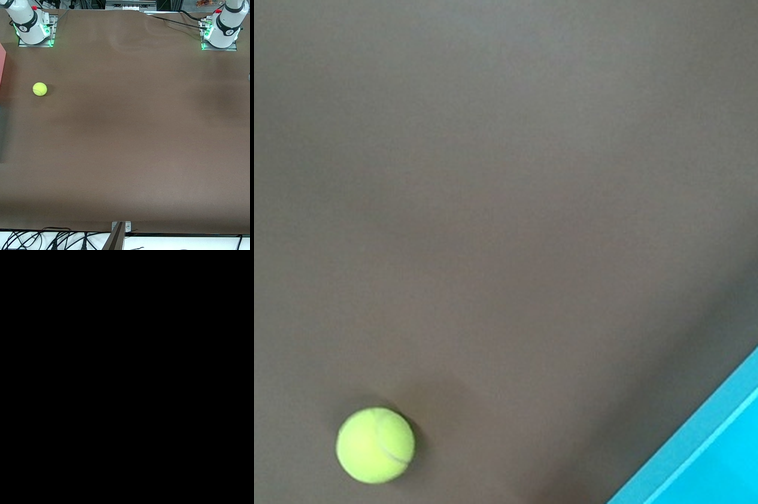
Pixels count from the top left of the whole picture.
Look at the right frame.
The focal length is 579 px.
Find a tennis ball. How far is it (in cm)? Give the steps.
Pixel: (375, 446)
Edge pixels: (336, 445), (415, 445)
Size in the image = 415 − 336 = 79 px
Actual size ≈ 6.9 cm
Depth = focal length × actual size ÷ size in the image = 579 × 6.9 ÷ 79 = 50.6 cm
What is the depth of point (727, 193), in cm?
44.6
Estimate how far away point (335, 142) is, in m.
0.49
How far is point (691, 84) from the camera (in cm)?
43.5
